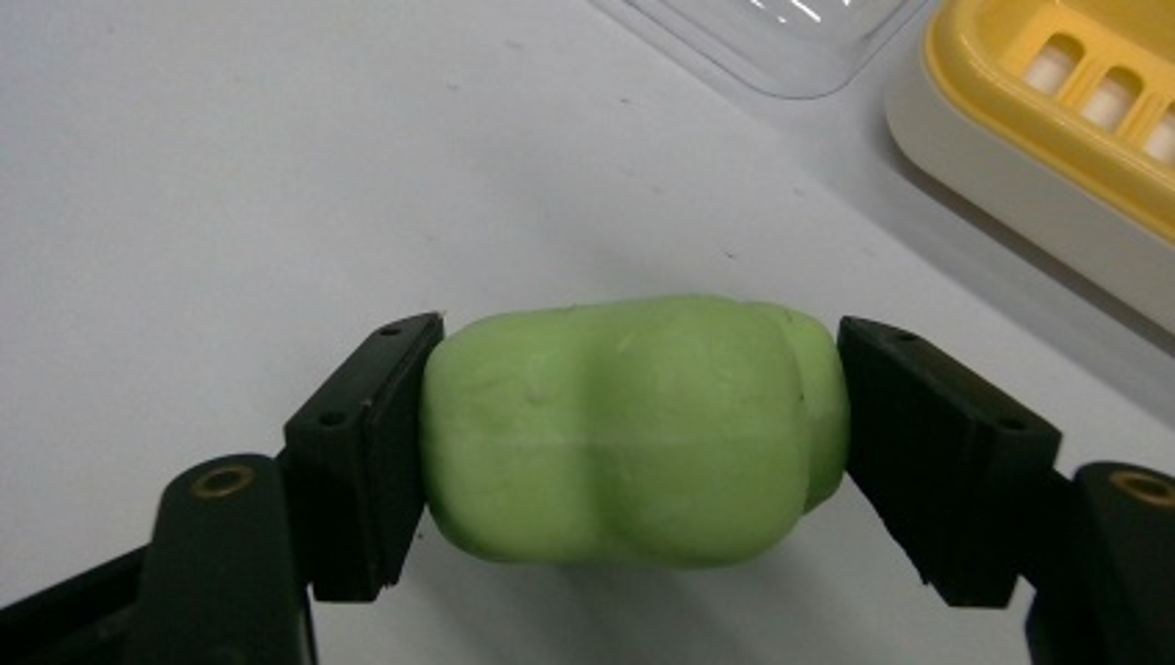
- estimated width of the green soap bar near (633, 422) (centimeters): 3.2
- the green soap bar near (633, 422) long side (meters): 0.060
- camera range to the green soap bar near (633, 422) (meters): 0.070
